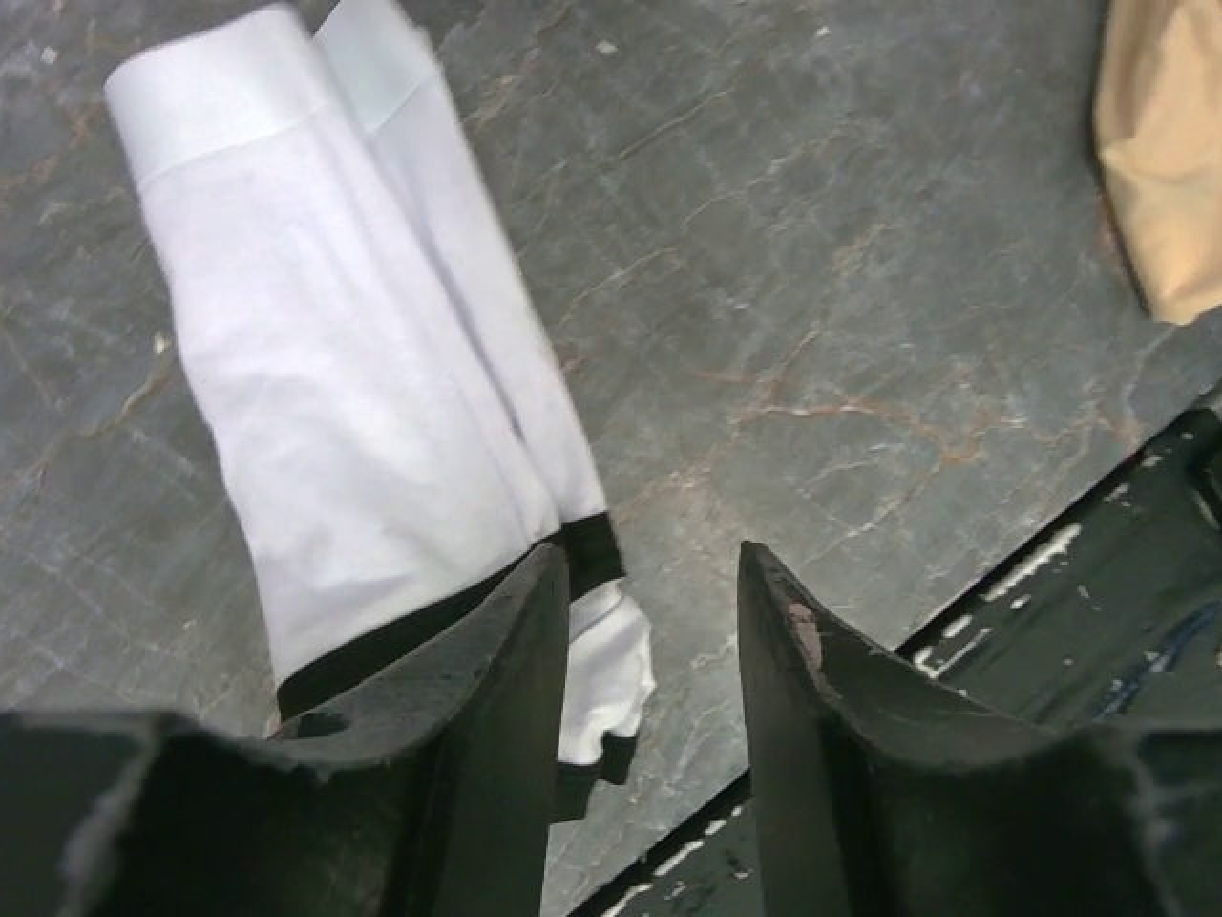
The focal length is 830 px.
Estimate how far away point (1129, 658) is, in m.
0.303
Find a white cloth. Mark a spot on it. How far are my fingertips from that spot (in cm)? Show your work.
Where the fingertips would meet: pixel (651, 564), depth ≈ 14.9 cm
White cloth: pixel (371, 367), depth ≈ 23.0 cm
Ahead = object depth − fingertip depth = 23.0 − 14.9 = 8.1 cm
Right of the fingertips ≈ -7.9 cm
Down from the fingertips ≈ -4.5 cm
Total distance = √(ahead² + right² + down²) = √(8.1² + (-7.9)² + (-4.5)²) = 12.2 cm
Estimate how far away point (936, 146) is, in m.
0.300
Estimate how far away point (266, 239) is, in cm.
22.3
